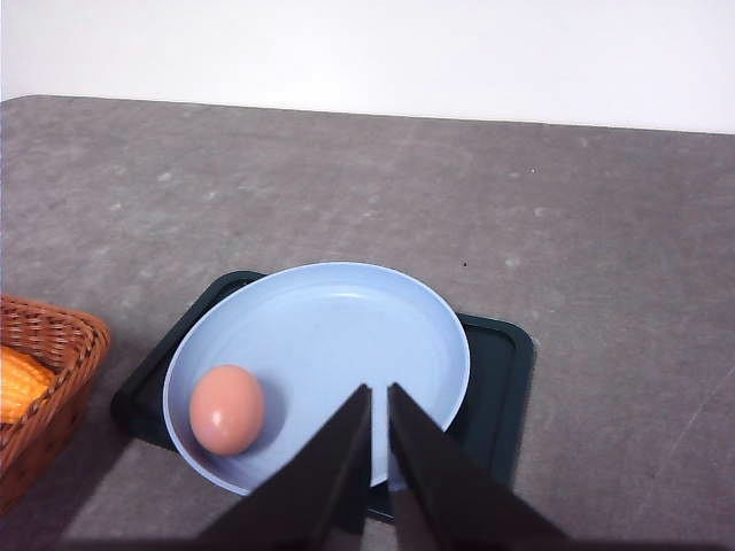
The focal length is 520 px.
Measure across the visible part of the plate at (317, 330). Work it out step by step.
Physical size ~ 19.6 cm
Edges: (164, 387), (468, 365)
Apparent size = sqrt((468 - 164)**2 + (387 - 365)**2) = 305 px
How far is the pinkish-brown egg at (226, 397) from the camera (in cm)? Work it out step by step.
Physical size ~ 5.2 cm
Edges: (226, 365), (226, 455)
Apparent size = 455 - 365 = 90 px
Depth = focal length * physical size / apparent size = 520 * 5.2 / 90 = 30.0 cm
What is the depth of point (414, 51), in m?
0.64
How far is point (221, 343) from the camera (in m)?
0.38
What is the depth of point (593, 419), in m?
0.33
